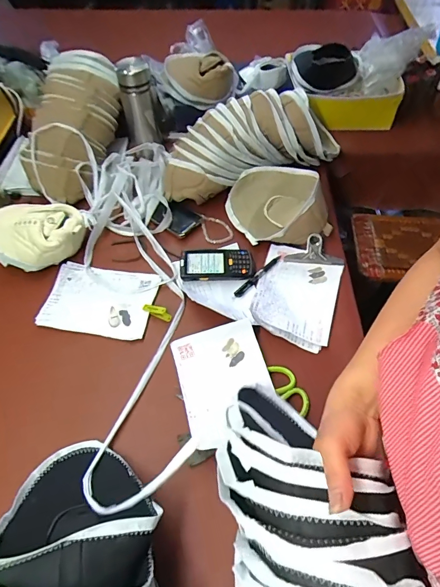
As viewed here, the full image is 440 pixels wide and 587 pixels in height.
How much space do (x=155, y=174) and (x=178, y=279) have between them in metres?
0.321

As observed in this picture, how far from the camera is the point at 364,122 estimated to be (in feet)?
3.188

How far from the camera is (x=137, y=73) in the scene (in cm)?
81.0

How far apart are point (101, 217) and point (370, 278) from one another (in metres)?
0.704

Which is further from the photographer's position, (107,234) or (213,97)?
(213,97)

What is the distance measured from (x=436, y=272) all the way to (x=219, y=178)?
52.5 cm

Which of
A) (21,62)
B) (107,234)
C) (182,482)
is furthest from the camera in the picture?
(21,62)

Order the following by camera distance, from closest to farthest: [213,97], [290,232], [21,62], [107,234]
[290,232], [107,234], [213,97], [21,62]

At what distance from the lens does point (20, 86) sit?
103.3 cm

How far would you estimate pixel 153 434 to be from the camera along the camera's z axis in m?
0.595

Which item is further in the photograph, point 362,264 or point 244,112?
point 362,264

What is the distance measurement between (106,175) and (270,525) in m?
0.799

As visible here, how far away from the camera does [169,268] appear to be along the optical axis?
76.1 centimetres

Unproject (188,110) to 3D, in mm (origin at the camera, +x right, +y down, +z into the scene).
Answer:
(-83, -477, 960)

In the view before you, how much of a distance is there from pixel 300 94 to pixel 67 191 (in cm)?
57.5

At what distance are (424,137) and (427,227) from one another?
0.804ft

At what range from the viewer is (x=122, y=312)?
71.0 centimetres

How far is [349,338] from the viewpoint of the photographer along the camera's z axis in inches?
25.84

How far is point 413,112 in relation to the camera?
0.993 metres

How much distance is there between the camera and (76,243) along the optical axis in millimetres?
752

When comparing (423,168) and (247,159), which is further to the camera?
(423,168)

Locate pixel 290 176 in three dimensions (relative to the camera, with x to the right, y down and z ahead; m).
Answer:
(0.154, -0.254, 0.803)

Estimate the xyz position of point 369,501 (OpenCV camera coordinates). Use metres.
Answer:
(0.135, 0.188, 0.334)
